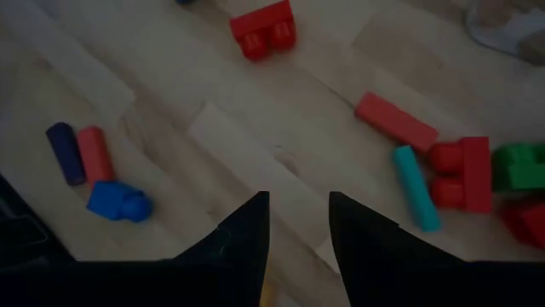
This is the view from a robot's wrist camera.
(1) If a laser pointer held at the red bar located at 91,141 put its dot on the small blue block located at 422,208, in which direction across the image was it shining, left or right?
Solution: right
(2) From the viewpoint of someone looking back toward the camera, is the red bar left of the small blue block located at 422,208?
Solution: no
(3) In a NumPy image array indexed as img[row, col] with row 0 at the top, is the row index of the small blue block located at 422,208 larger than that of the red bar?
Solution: yes
